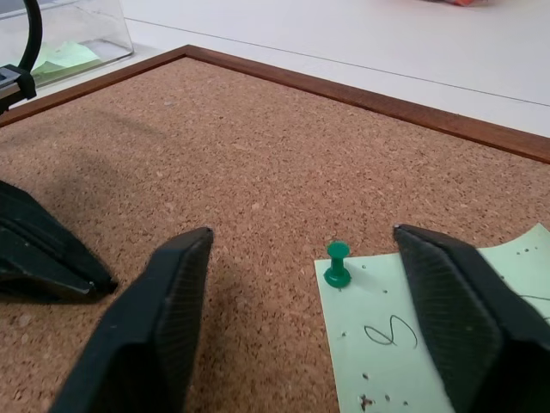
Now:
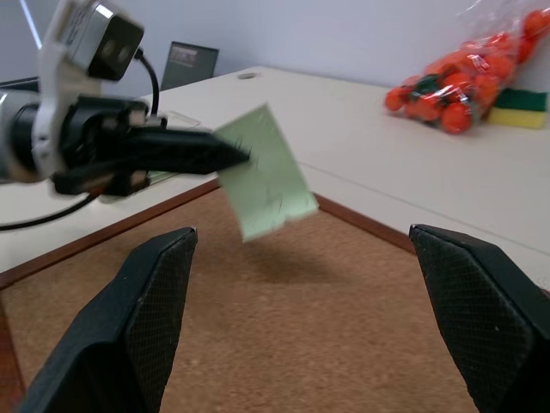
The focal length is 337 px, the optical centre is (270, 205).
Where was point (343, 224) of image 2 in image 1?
[317, 100]
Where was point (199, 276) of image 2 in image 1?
[90, 180]
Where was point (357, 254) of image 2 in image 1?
[340, 133]
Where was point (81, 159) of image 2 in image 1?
out of view
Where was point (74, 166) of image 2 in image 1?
out of view
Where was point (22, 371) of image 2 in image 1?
out of view
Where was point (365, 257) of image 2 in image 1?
[352, 136]
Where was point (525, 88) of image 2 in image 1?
out of view
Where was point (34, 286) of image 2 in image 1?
out of view
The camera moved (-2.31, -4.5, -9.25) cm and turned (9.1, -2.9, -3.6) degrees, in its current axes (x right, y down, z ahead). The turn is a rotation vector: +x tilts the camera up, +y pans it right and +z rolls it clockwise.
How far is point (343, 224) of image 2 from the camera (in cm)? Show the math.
In image 1: (317, 100)
Lens distortion: small
Corrected for the turn = (317, 100) rotated by (-9.1, 2.9, 3.6) degrees = (337, 159)
Shift in y = 159 - 224 = -65 px
Pixels from centre = 159 - 205 = -46 px
Depth = (focal length · move down - pixels from centre · move ahead) / shift = (337 · (-4.5) - (-46) · (-9.25)) / (-65) = (-1516.5 - 425.5) / (-65) = -1942 / (-65) = 29.9 cm
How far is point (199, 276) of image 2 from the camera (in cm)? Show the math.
In image 1: (90, 180)
Lens distortion: small
Corrected for the turn = (90, 180) rotated by (-9.1, 2.9, 3.6) degrees = (112, 223)
Shift in x = 112 - 199 = -87 px
Pixels from centre = 112 - 270 = -158 px
Depth = (focal length · move right - pixels from centre · move ahead) / shift = (337 · (-2.31) - (-158) · (-9.25)) / (-87) = (-778.47 - 1461.5) / (-87) = -2239.97 / (-87) = 25.7 cm
